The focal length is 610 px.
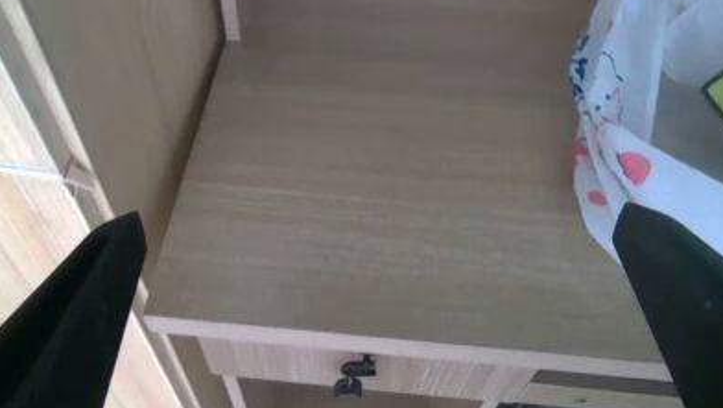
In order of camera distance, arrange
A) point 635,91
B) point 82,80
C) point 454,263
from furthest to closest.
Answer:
point 635,91 > point 454,263 > point 82,80

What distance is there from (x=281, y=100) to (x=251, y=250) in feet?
0.564

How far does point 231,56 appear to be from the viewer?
0.623 m

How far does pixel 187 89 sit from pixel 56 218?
0.620ft

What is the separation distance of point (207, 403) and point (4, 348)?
75.2 centimetres

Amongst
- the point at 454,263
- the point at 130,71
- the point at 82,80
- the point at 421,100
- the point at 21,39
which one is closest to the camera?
the point at 21,39

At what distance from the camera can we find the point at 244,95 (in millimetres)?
590

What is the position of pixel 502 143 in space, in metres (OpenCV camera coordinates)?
(0.127, -0.054, 0.576)

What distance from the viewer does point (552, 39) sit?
67.7 centimetres

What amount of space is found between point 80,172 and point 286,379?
26.4 centimetres

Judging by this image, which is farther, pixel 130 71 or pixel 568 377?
pixel 568 377

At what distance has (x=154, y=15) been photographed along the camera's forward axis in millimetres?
472

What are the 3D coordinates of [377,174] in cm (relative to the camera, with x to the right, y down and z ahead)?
(1.2, -2.4, 54.0)

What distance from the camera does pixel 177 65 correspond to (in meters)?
0.532

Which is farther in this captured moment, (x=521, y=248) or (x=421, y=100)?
(x=421, y=100)

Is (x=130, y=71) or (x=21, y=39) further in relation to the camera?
(x=130, y=71)

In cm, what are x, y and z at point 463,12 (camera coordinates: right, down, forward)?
(10.9, -20.7, 69.8)

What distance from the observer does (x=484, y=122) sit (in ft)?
1.936

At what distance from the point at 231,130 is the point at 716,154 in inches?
17.18

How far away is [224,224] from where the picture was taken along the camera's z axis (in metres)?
0.494

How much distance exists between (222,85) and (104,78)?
0.650ft

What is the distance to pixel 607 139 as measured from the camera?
486 mm

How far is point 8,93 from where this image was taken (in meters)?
0.326
